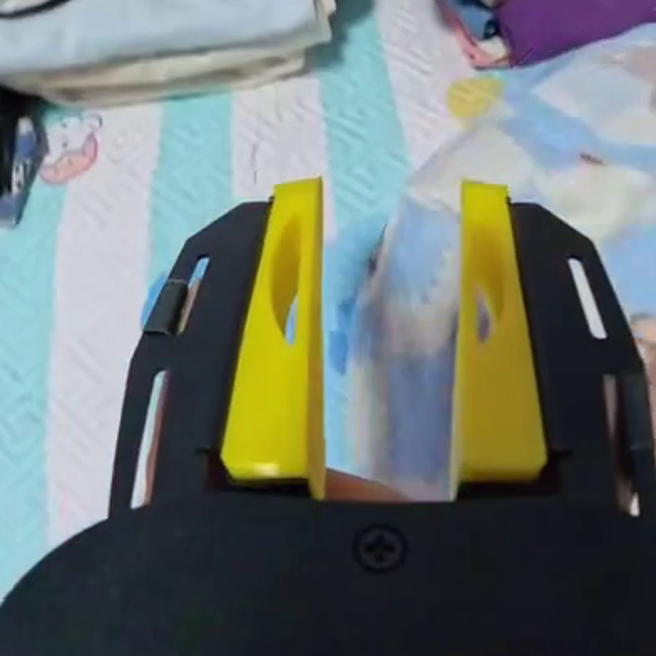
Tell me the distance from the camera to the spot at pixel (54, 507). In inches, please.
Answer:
13.3
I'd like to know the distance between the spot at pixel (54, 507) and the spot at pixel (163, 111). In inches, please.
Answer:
14.2
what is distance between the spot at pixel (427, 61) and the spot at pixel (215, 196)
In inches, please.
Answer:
9.7
